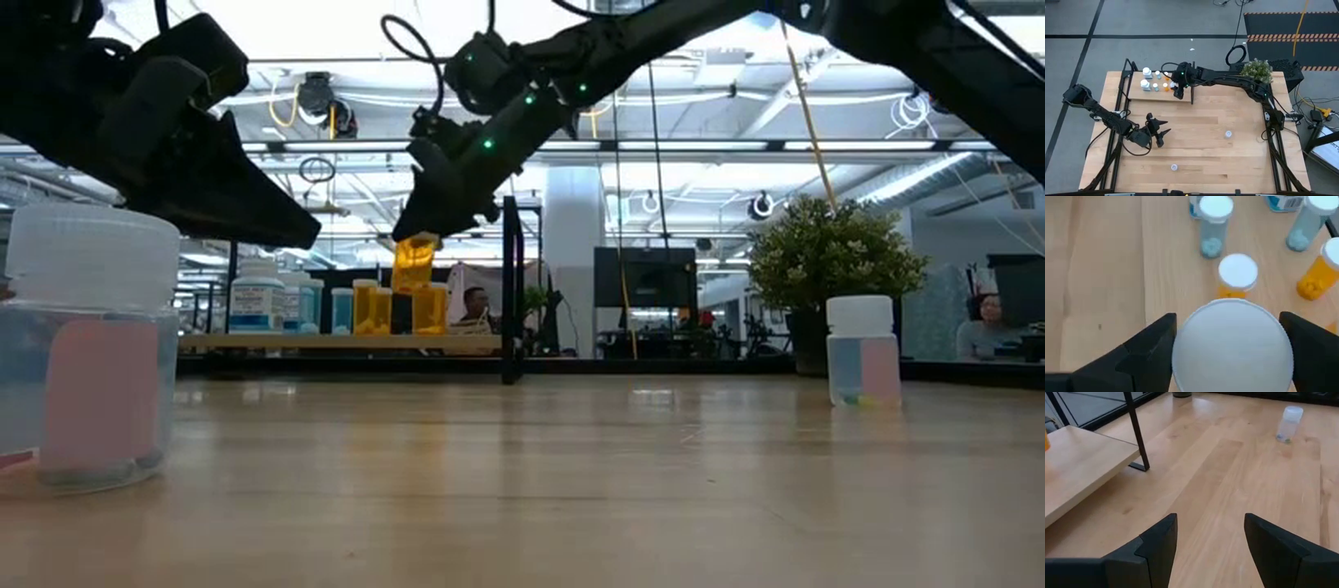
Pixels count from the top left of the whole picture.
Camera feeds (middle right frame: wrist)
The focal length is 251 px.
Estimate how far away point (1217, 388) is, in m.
0.09
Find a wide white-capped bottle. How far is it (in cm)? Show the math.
Location: (1233, 347)
Edge pixels: (1172, 357), (1293, 357)
Size in pixels = 1293 - 1172 = 121 px
Actual size: about 4.4 cm
Depth = focal length * actual size / size in pixels = 251 * 4.4 / 121 = 9.1 cm
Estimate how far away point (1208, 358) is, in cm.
9.0
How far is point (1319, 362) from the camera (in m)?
0.07
